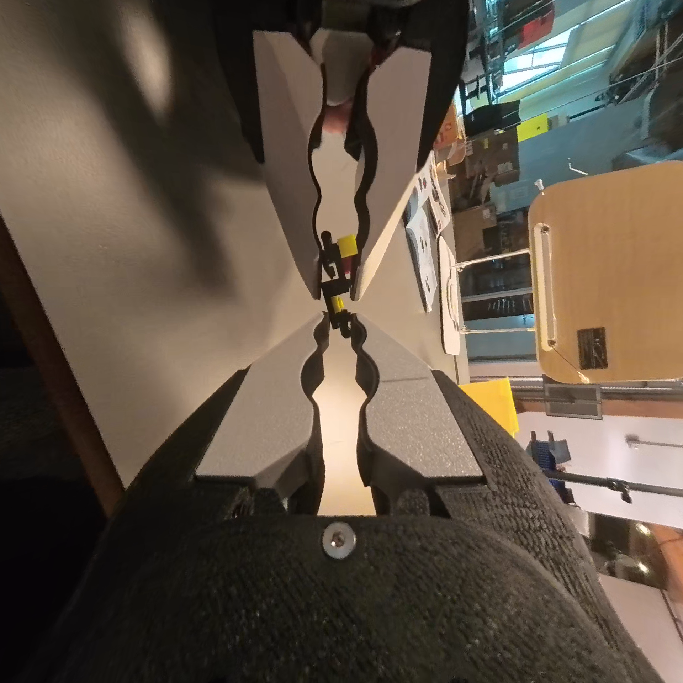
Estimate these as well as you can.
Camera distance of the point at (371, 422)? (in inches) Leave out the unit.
3.0
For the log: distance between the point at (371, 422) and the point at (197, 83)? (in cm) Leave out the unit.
16.9
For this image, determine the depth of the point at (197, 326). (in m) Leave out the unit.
0.126
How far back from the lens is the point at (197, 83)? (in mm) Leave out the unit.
133
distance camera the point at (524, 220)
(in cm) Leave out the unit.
478.7
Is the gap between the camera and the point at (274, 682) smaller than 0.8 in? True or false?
false
